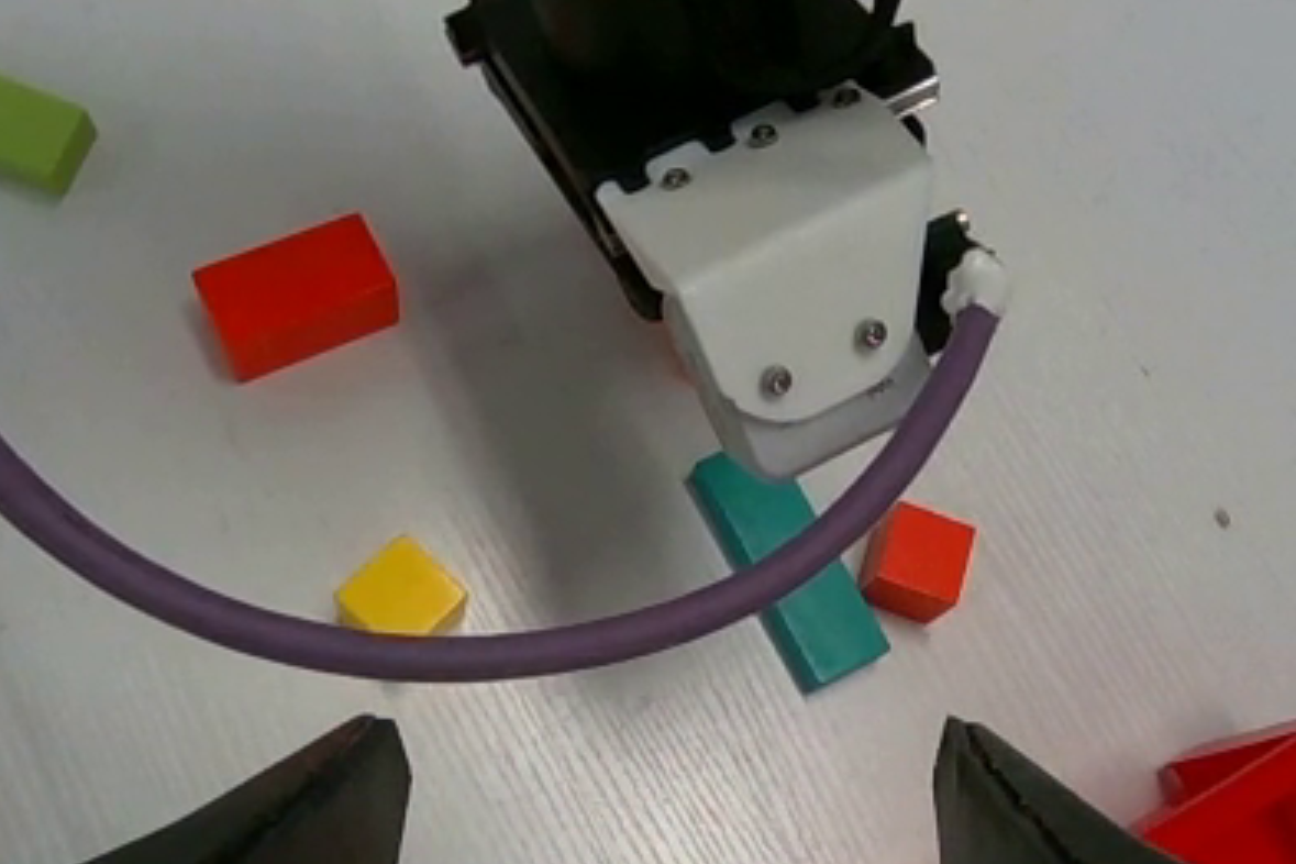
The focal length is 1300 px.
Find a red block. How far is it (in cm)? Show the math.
Position in the image: (314, 291)
Edges: (215, 328), (384, 262)
Size in pixels = sqrt((384 - 215)^2 + (328 - 262)^2) = 181 px
Physical size ≈ 4.9 cm
Distance from the camera = focal length * physical size / size in pixels = 1300 * 4.9 / 181 = 35.2 cm
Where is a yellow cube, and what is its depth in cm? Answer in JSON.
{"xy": [403, 591], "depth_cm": 34.0}
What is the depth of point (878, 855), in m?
0.371
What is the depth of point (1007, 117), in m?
0.447
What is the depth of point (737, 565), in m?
0.381
